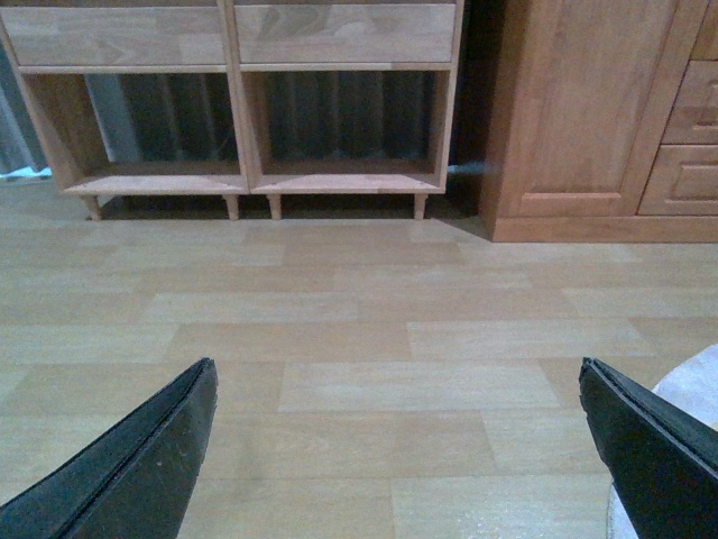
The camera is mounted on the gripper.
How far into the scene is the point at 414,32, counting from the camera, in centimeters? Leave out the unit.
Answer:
112.5
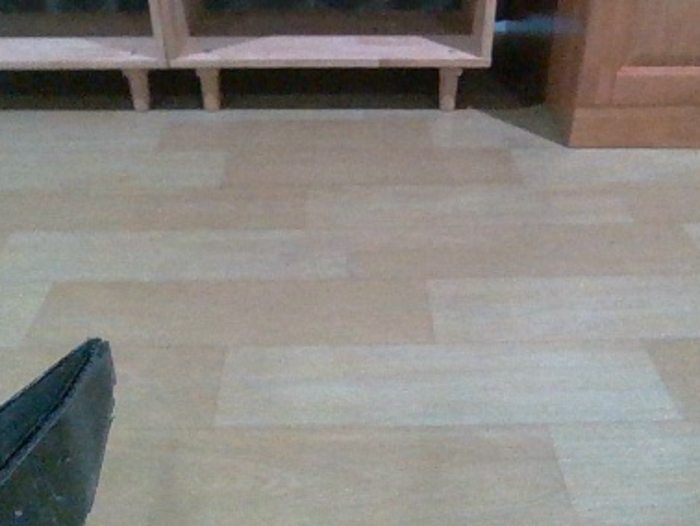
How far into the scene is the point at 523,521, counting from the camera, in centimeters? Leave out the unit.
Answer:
69.9
